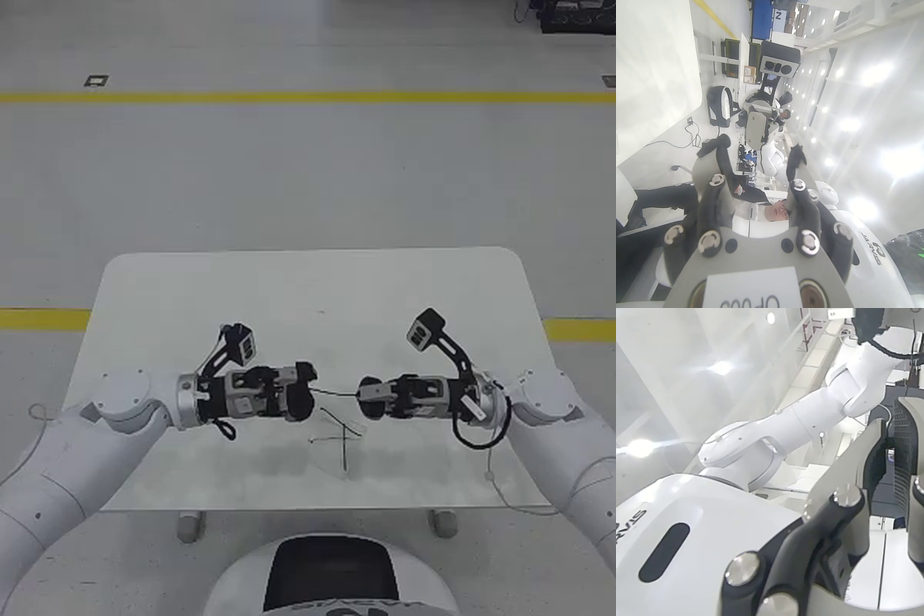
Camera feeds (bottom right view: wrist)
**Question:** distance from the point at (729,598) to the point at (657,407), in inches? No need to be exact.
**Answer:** I get 230 in.

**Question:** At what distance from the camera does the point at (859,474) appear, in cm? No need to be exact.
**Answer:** Its depth is about 9 cm.

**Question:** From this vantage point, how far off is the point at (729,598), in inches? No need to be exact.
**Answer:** Looks like 3 in.

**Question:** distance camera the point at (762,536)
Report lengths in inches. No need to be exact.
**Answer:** 18 in or so.

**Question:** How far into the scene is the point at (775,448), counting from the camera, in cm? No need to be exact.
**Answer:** 62 cm.

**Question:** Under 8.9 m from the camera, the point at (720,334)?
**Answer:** yes

